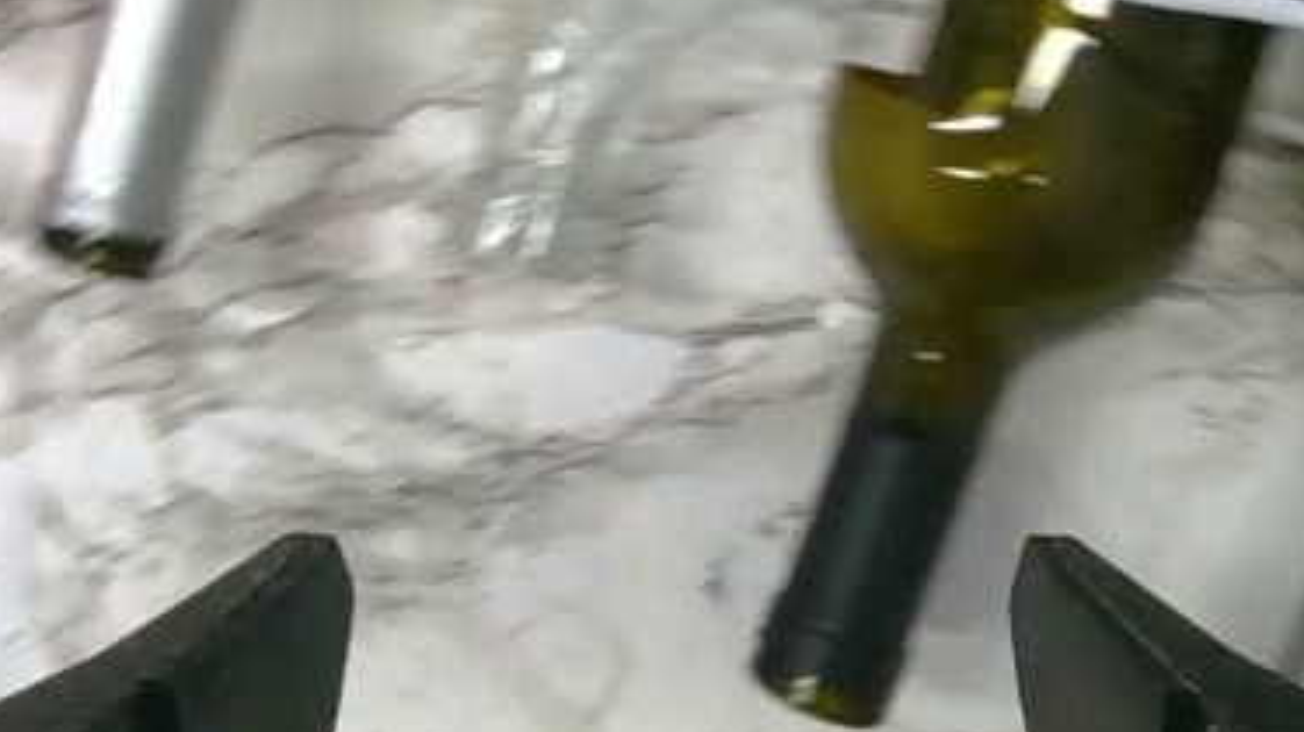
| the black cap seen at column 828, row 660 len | 5.9 centimetres |
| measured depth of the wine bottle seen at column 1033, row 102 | 25.0 centimetres |
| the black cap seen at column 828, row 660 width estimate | 2.4 centimetres |
